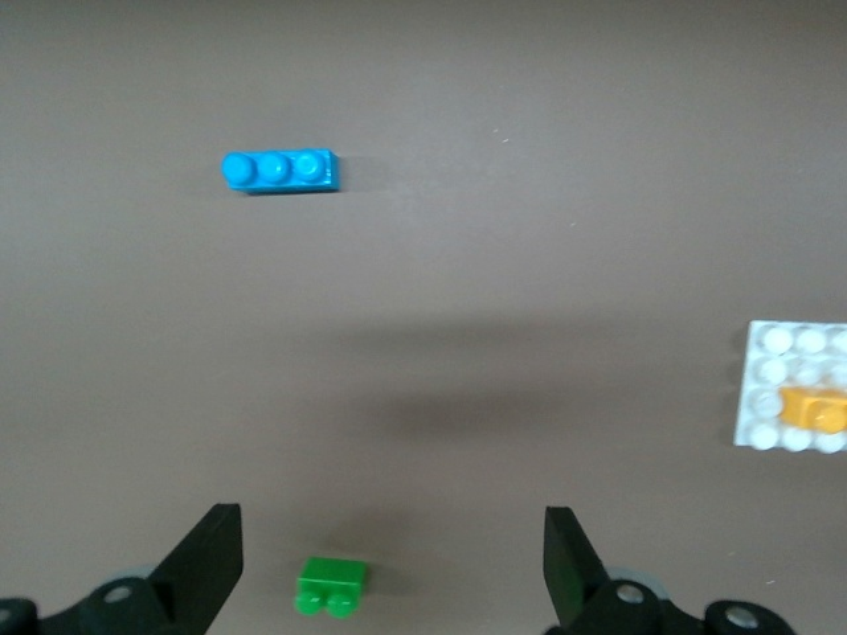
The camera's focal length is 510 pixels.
Which side, left or right, should the arm veer to deliberately nudge the blue brick at (269, 171)? Answer: Left.
Looking from the camera, where would a wedge on the yellow block at (813, 409) stop it from drifting sideways into the blue brick at (269, 171), left or right? Answer: Left.
Which way should I push the green two-stud brick at (331, 585) to get it farther from the yellow block at (813, 409): left or right, from the camera's view? Answer: Left.
